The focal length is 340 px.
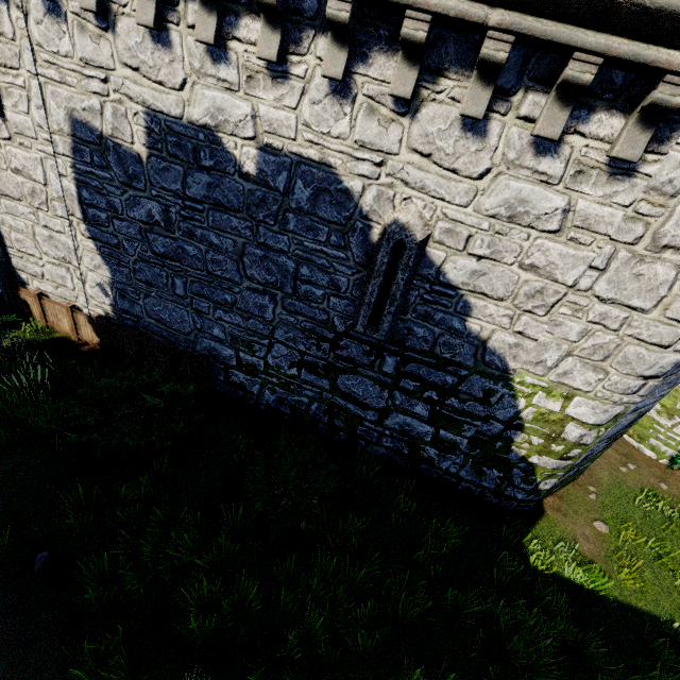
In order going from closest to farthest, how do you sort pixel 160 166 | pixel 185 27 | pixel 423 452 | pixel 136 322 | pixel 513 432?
pixel 185 27
pixel 160 166
pixel 513 432
pixel 423 452
pixel 136 322

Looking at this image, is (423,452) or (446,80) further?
(423,452)

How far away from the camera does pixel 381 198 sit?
5.54 metres

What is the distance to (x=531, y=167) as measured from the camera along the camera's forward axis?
15.7 feet

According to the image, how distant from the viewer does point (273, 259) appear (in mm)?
6668

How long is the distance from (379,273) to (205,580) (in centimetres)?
603

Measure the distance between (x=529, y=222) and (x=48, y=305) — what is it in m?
11.4

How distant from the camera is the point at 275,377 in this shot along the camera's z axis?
27.1ft

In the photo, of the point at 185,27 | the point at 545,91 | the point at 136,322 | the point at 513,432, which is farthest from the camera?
the point at 136,322

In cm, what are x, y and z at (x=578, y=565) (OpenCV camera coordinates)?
(501, 474, 714)

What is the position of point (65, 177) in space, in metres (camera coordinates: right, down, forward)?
(-5.73, -3.38, 7.09)

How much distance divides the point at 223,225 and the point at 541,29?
17.9 ft

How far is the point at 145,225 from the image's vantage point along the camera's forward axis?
23.4 feet

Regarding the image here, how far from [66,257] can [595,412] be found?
1199cm

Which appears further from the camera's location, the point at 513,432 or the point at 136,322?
the point at 136,322

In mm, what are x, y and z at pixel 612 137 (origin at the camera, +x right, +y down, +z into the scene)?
(3522, -2616, 4395)

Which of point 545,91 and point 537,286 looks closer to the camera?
point 545,91

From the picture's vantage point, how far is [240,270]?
7008 mm

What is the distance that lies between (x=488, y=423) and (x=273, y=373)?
4932mm

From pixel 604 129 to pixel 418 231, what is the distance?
260 centimetres

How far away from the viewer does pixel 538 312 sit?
226 inches

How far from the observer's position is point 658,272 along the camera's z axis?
16.4 feet

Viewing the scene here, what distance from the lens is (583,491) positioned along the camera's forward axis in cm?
924
